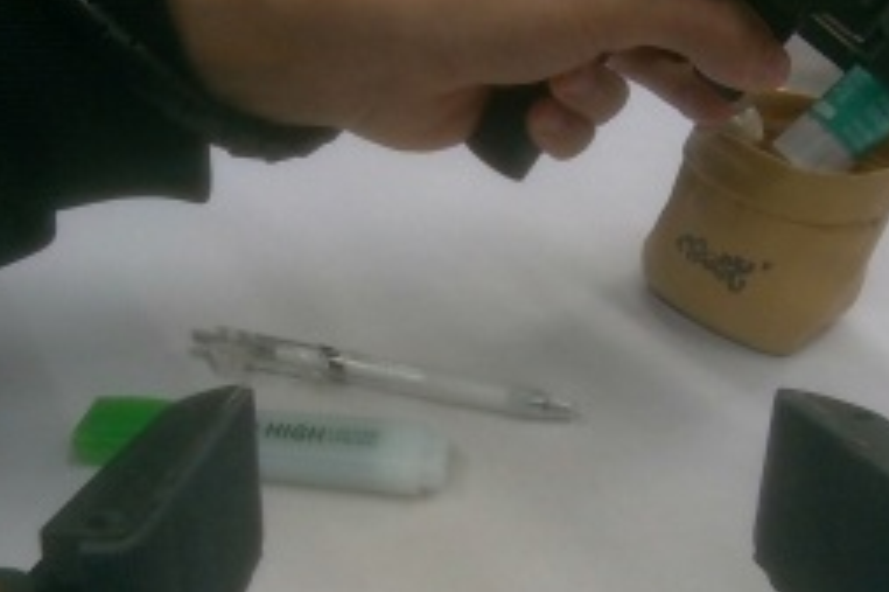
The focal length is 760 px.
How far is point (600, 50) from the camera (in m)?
0.203
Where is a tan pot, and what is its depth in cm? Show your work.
Position in the image: (764, 239)
Endpoints: (679, 179), (870, 258)
Size in the image = √((870 − 679)² + (258 − 179)²) = 207 px
True size ≈ 7.3 cm
Depth = focal length × true size / size in the image = 760 × 7.3 / 207 = 26.8 cm
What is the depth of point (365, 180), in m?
0.402
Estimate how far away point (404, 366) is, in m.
0.275
